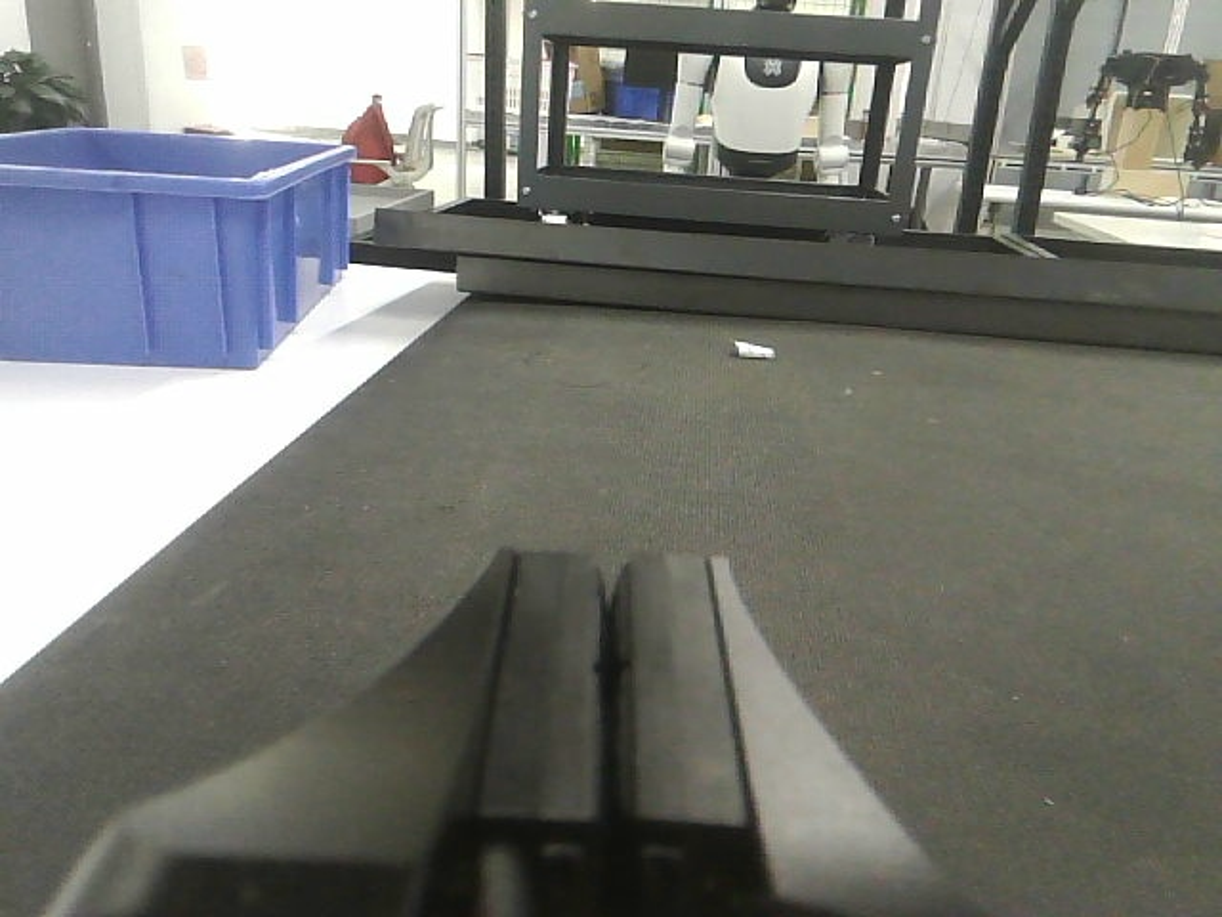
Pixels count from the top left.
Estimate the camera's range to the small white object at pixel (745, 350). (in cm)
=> 82.1 centimeters
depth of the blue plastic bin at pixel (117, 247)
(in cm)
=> 76.5 centimeters
